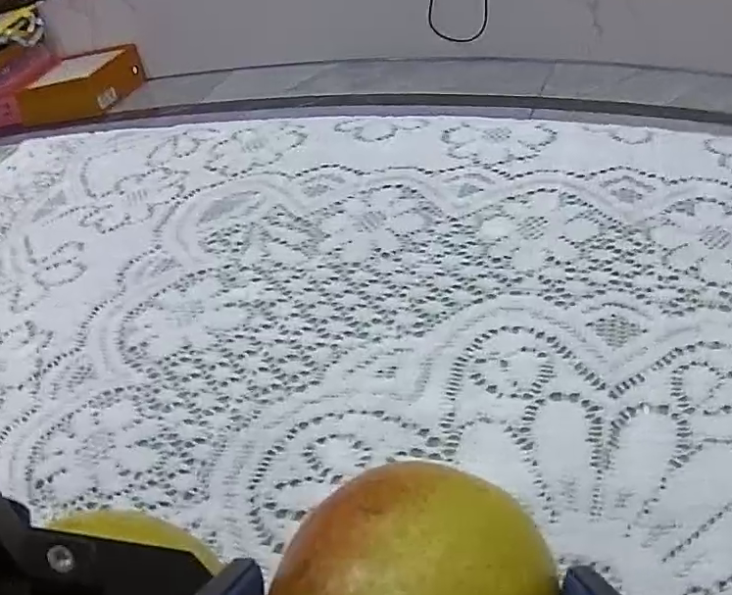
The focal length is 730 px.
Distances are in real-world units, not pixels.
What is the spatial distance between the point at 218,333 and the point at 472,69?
138.4 centimetres

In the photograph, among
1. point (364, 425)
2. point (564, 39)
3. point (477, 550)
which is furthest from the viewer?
point (564, 39)

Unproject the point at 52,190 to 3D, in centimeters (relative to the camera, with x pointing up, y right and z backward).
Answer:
(7.6, -20.7, -45.4)

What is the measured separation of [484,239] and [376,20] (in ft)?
4.66

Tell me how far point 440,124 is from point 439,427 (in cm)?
22.3

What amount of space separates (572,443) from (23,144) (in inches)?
19.90

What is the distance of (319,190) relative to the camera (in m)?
0.37

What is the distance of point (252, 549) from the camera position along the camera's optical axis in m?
0.21

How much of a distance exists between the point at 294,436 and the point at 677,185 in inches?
8.46

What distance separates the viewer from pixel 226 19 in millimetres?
1730

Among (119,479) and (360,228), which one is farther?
(360,228)

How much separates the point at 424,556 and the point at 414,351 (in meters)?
0.15

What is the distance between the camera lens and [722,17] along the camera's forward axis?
4.265ft

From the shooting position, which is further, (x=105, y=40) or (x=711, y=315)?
(x=105, y=40)

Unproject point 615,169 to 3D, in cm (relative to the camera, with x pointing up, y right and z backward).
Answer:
(6.5, 12.0, -34.2)

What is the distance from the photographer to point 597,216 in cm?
31.3

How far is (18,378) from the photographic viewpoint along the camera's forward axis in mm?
302

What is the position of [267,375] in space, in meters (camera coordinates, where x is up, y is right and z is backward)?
(-0.029, -0.037, -0.271)

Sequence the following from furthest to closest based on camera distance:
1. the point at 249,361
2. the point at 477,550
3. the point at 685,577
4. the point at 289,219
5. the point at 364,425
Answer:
1. the point at 289,219
2. the point at 249,361
3. the point at 364,425
4. the point at 685,577
5. the point at 477,550

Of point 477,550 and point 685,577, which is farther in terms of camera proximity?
point 685,577

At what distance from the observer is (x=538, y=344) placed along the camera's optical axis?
25.7 centimetres

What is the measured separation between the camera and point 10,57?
1878mm

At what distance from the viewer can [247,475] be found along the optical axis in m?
0.23
